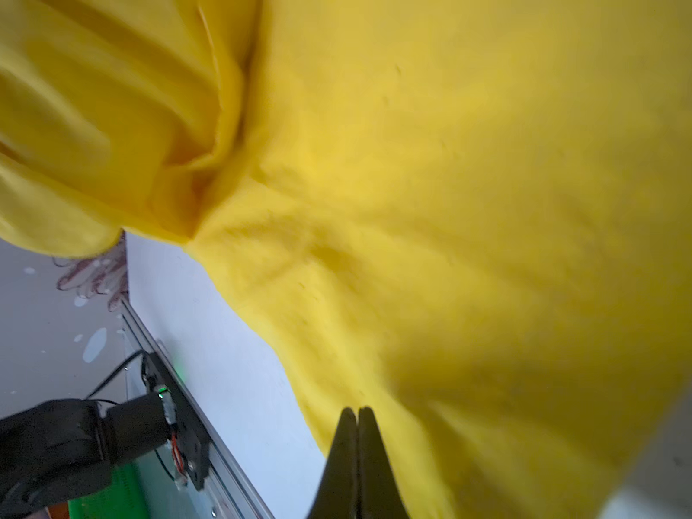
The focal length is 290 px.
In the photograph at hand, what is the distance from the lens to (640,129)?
0.06 meters

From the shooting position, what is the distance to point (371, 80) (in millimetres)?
107

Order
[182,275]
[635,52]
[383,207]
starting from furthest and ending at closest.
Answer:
[182,275] → [383,207] → [635,52]

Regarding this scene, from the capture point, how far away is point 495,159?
0.08 meters

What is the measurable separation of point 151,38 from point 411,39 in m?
0.12

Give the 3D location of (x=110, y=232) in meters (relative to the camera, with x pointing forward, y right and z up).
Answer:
(0.151, -0.118, 0.013)

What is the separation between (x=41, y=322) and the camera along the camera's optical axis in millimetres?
525

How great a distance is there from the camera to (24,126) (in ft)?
0.42

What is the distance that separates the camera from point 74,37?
0.409ft

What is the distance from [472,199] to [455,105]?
2.8cm

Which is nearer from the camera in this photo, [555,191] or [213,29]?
[555,191]

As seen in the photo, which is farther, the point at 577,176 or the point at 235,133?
the point at 235,133

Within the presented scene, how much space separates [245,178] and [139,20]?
0.242ft

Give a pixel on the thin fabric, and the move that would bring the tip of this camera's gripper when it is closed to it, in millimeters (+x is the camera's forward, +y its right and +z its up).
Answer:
(482, 180), offset (-10, 38, 71)

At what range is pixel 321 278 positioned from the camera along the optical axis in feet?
0.41

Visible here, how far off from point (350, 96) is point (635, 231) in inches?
3.88

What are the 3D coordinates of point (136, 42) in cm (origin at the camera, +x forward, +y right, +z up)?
(13.3, -9.4, 9.1)

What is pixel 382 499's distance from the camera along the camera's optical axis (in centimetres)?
6.1
